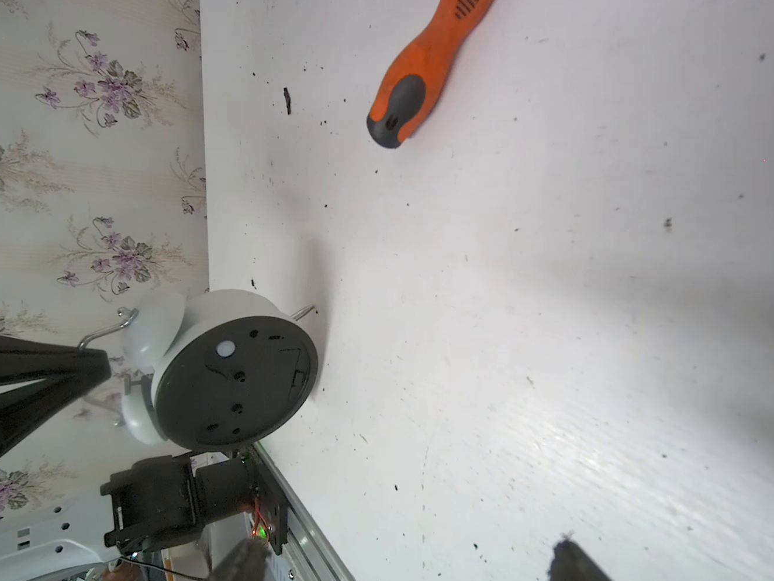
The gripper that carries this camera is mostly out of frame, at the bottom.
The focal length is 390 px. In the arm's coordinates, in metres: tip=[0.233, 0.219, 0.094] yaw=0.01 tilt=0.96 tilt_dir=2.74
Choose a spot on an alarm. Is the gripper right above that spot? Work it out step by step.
Alarm: pixel (226, 306)
Where the gripper would land: (591, 461)
Offset right in the picture ≈ -0.218 m
Offset up in the picture ≈ 0.047 m
Picture right, in the arm's axes = (cos(yaw), sin(yaw)) = (cos(0.01), sin(0.01)) = (1.000, 0.010)
Picture up, in the arm's axes = (-sin(yaw), cos(yaw)) = (-0.010, 1.000)
Move = offset right × picture right + offset up × picture up = -0.218 × (1.000, 0.010) + 0.047 × (-0.010, 1.000) = (-0.218, 0.045) m
Target = tip + move = (0.233, 0.219) + (-0.218, 0.045) = (0.015, 0.264) m
Length of the move = √((-0.218)² + 0.045²) = 0.223 m
Lined up (within 0.02 m)? 0.223 ≥ 0.02, so no
